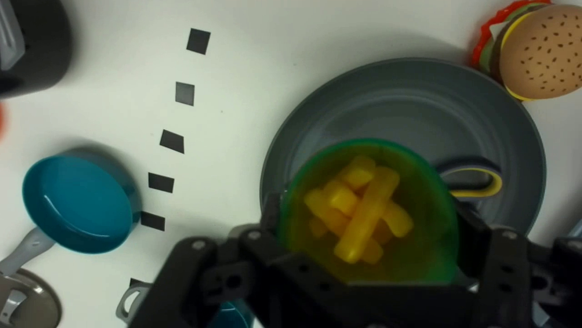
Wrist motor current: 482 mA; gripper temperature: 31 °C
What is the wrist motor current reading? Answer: 482 mA
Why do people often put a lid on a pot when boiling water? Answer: A lid traps heat, so the water boils faster.
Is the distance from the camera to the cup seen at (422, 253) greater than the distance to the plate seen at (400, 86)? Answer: No
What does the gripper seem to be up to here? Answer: Moving a green bowl of yellow pieces over a plate
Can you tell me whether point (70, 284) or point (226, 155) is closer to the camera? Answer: Point (226, 155)
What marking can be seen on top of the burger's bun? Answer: Small dark specks, like seeds
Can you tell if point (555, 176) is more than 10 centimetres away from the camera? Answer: Yes
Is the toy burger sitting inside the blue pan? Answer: No, it isn't.
